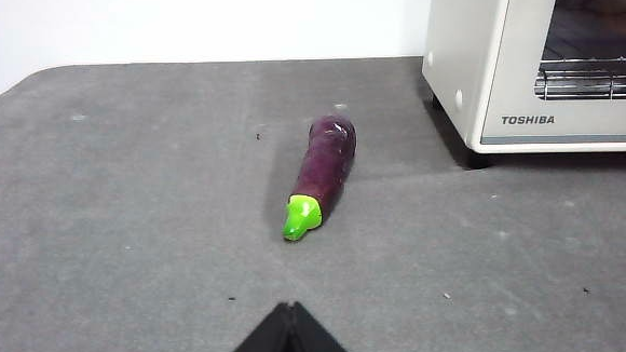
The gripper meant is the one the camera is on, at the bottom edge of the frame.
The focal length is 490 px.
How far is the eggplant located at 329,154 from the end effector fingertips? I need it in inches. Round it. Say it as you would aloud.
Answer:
eleven inches
